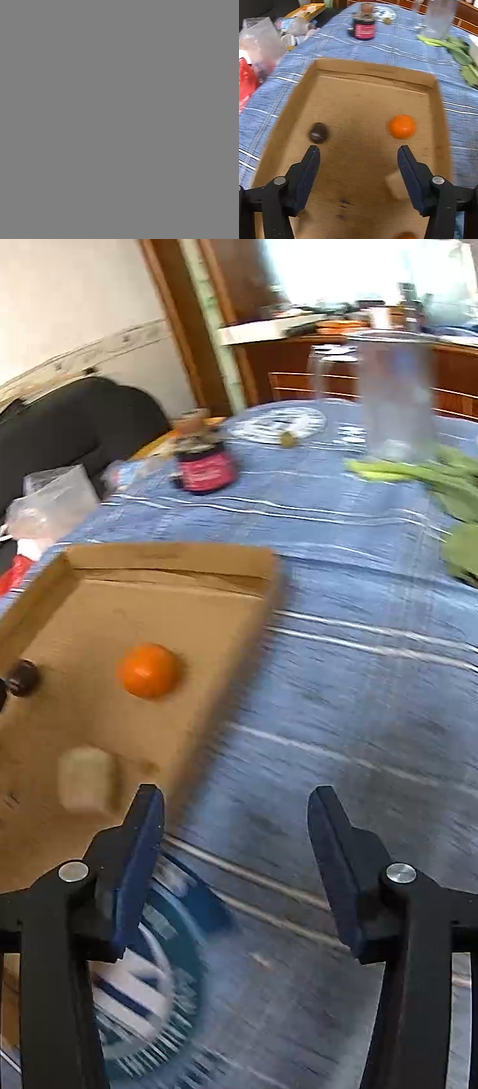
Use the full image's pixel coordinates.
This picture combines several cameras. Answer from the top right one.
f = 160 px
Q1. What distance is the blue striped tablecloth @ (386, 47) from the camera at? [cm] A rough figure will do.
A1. roughly 35 cm

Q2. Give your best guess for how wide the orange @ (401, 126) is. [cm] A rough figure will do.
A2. roughly 4 cm

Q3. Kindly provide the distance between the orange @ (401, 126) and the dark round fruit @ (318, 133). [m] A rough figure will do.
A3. roughly 0.10 m

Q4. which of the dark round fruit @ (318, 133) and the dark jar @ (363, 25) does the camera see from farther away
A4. the dark jar

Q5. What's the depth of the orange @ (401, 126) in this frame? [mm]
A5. roughly 194 mm

